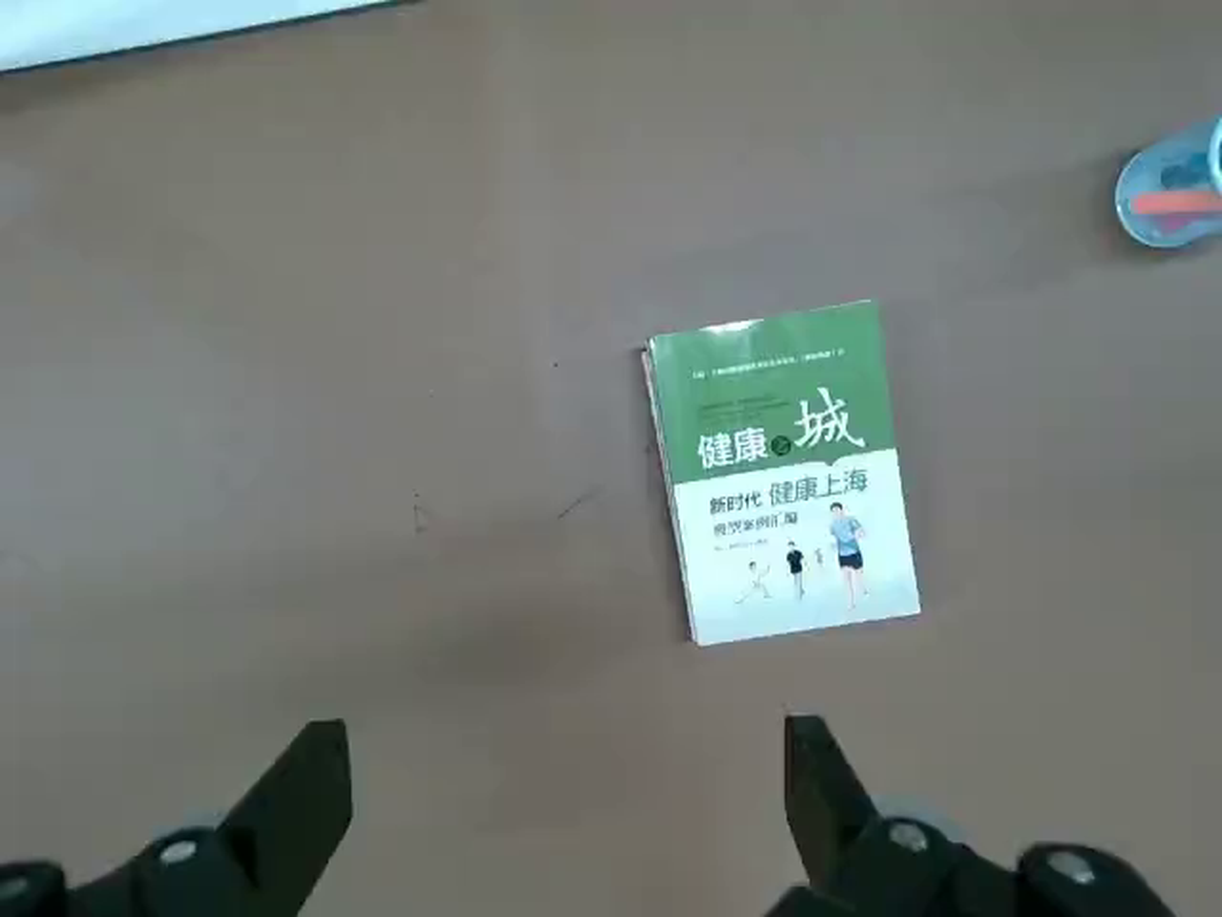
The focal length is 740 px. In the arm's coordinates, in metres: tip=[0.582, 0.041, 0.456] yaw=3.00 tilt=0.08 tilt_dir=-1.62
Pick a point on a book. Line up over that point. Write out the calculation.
Book: at (774, 428)
Where the gripper would land: (609, 507)
Gap right in the picture ≈ 0.125 m
Gap up in the picture ≈ 0.062 m
Picture right, in the arm's axes = (cos(yaw), sin(yaw)) = (cos(3.00), sin(3.00)) = (-0.990, 0.141)
Picture up, in the arm's axes = (-sin(yaw), cos(yaw)) = (-0.141, -0.990)
Move = gap right × picture right + gap up × picture up = 0.125 × (-0.990, 0.141) + 0.062 × (-0.141, -0.990) = (-0.132, -0.044) m
Goal = tip + move = (0.582, 0.041) + (-0.132, -0.044) = (0.450, -0.003) m
Distance to move = √((-0.132)² + (-0.044)²) = 0.139 m
Lined up before moving (within 0.02 m)? 0.139 ≥ 0.02, so no
